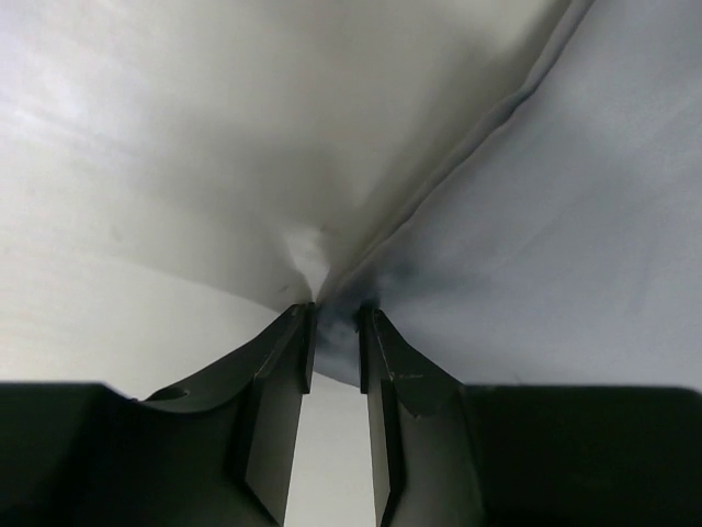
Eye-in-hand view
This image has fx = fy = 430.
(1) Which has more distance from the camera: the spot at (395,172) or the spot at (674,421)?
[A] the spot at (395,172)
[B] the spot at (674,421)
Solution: [A] the spot at (395,172)
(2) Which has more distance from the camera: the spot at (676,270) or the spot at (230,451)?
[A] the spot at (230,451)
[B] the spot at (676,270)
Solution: [B] the spot at (676,270)
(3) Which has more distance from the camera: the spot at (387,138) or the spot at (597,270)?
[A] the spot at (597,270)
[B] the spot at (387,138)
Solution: [A] the spot at (597,270)
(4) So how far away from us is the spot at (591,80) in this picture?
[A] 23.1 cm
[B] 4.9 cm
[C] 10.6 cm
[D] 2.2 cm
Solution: [C] 10.6 cm
